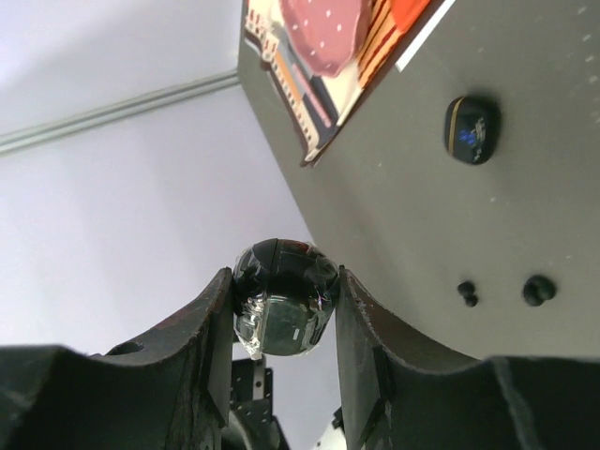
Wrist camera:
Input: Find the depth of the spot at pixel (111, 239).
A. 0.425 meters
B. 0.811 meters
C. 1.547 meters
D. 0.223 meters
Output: B.
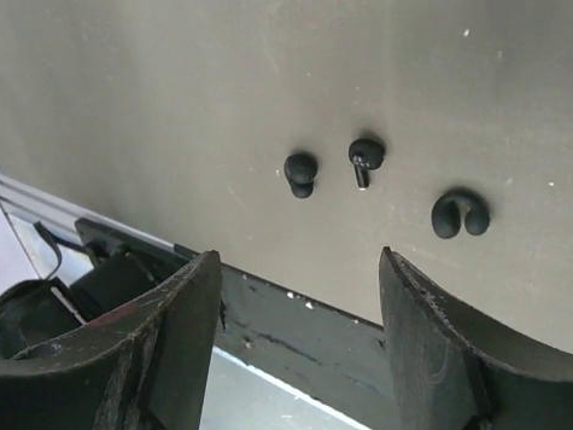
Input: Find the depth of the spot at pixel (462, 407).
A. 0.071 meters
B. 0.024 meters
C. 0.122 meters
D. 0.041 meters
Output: A.
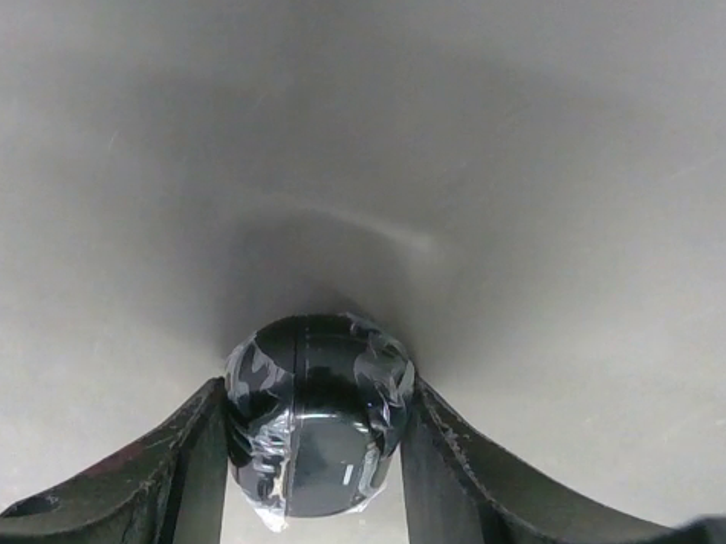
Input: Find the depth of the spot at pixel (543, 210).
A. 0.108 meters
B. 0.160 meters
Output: A.
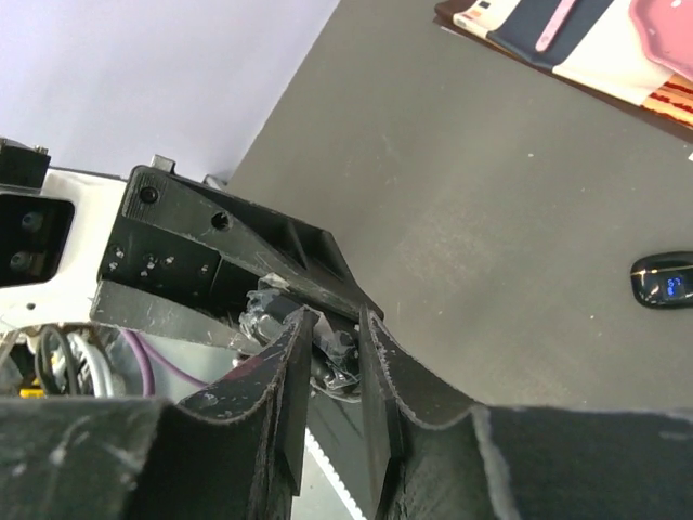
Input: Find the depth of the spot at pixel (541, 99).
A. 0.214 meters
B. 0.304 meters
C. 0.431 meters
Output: C.
